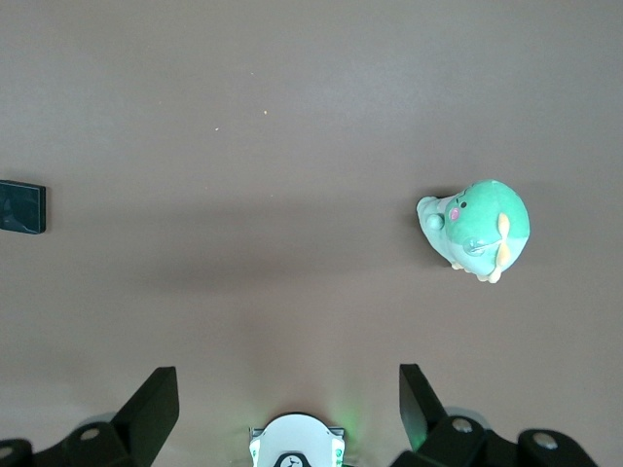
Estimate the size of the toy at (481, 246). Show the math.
Actual size ≈ 12.7 cm
Edges: (465, 189), (492, 282)
Apparent size = √((492 − 465)² + (282 − 189)²) = 97 px
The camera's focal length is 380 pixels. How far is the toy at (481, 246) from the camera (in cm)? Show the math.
Distance = focal length × actual size ÷ apparent size = 380 × 12.7 ÷ 97 = 49.8 cm
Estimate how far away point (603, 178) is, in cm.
61.3
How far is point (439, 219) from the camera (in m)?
0.538
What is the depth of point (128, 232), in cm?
65.2
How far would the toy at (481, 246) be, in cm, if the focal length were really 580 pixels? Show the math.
Distance = focal length × actual size ÷ apparent size = 580 × 12.7 ÷ 97 = 75.9 cm
